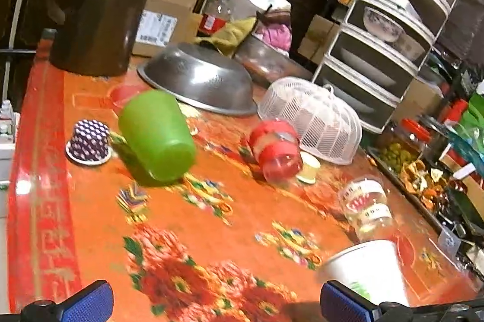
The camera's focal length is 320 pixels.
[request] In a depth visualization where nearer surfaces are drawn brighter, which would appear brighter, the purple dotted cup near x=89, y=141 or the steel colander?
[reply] The purple dotted cup.
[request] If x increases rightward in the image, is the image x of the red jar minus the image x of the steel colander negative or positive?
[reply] Positive.
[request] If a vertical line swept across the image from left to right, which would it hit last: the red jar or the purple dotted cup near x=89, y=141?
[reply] The red jar.
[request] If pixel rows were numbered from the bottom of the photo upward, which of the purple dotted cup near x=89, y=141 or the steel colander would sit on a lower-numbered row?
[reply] The purple dotted cup.
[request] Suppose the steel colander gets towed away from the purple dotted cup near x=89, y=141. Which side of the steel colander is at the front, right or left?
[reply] Right.
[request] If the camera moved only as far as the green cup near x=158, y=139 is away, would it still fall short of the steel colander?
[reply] Yes.
